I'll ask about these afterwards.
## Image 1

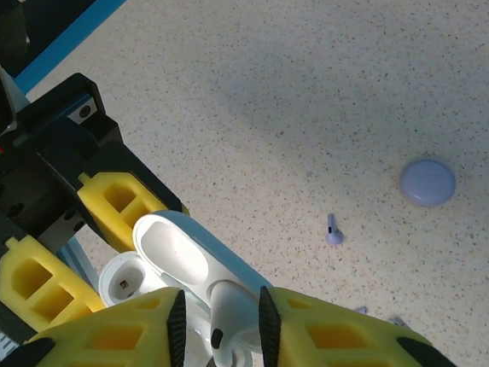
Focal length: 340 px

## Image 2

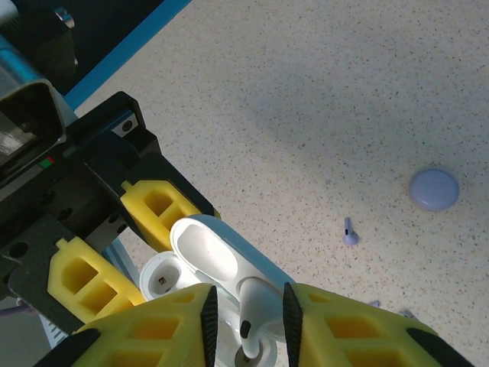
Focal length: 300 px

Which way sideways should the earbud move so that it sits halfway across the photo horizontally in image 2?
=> Left.
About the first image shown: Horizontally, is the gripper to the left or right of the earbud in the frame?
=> Left.
